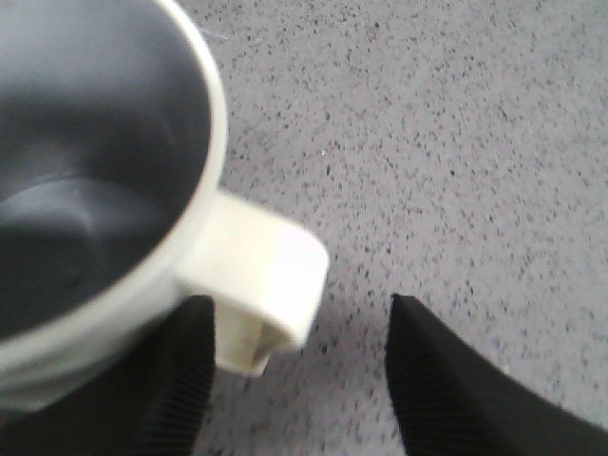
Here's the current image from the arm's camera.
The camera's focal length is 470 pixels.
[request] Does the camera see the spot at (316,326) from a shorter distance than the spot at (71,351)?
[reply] nope
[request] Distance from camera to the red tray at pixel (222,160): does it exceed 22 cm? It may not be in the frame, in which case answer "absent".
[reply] absent
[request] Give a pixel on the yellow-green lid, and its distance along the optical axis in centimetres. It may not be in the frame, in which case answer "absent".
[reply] absent
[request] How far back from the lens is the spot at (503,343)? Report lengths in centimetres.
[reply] 18.5 cm
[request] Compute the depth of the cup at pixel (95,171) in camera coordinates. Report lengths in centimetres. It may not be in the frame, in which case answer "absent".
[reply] 16.5 cm
